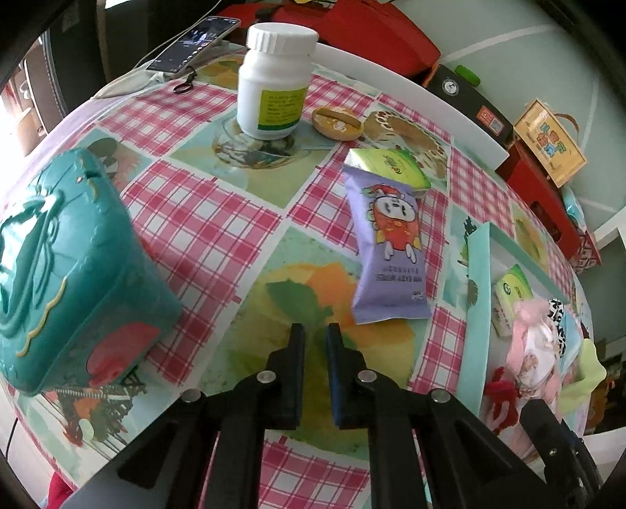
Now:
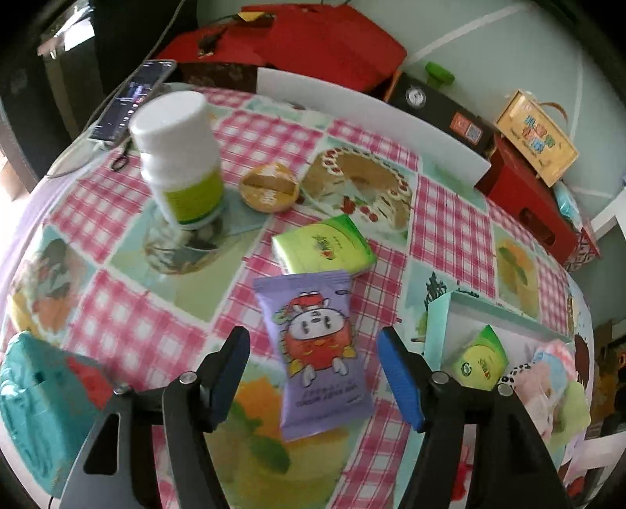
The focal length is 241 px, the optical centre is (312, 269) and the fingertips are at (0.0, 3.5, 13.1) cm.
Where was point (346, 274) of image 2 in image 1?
[410, 188]
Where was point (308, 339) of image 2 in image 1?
[389, 217]
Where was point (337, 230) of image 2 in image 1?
[400, 157]
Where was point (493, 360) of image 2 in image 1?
[524, 292]
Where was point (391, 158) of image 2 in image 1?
[429, 129]
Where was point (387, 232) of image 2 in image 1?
[432, 178]
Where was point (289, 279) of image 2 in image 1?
[369, 174]
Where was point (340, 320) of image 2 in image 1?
[412, 213]
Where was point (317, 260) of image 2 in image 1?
[388, 171]
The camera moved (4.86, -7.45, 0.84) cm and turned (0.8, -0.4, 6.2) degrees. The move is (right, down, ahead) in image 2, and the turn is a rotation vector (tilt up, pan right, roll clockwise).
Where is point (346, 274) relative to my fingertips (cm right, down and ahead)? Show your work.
Match in image 1: (410, 188)
Lens distortion: too large to triangulate
Estimated depth ≈ 16.2 cm
Right of the camera = (x − centre x) × depth ÷ focal length = (346 − 312) × 16.2 ÷ 241 = 2.3 cm
Down from the camera = (y − centre y) × depth ÷ focal length = (274 − 269) × 16.2 ÷ 241 = 0.3 cm
From the fingertips = (right, down, depth) − fingertips = (2.3, 0.3, 16.2) − (0.0, 3.5, 13.1) = (2.3, -3.2, 3.1) cm
If I closed now, would that point be between the fingertips? no
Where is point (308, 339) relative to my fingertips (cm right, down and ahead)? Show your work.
Match in image 1: (389, 217)
Lens distortion: small
Without the rotation = (389, 217) rotated by (-0.8, 0.4, -6.2) degrees = (385, 212)
Disparity in y = 212 − 339 = -127 px
Pixels from centre = 212 − 269 = -57 px
Depth = (focal length × move down − pixels from centre × move ahead) ÷ disparity = (241 × (-7.45) − (-57) × 0.84) ÷ (-127) = (-1795.45 − (-47.88)) ÷ (-127) = -1747.57 ÷ (-127) = 13.8 cm
Right of the camera = (x − centre x) × depth ÷ focal length = (308 − 312) × 13.8 ÷ 241 = -0.2 cm
Down from the camera = (y − centre y) × depth ÷ focal length = (339 − 269) × 13.8 ÷ 241 = 4.0 cm
From the fingertips = (right, down, depth) − fingertips = (-0.2, 4.0, 13.8) − (0.0, 3.5, 13.1) = (-0.2, 0.5, 0.7) cm
If I closed now, would that point be between the fingertips? maybe
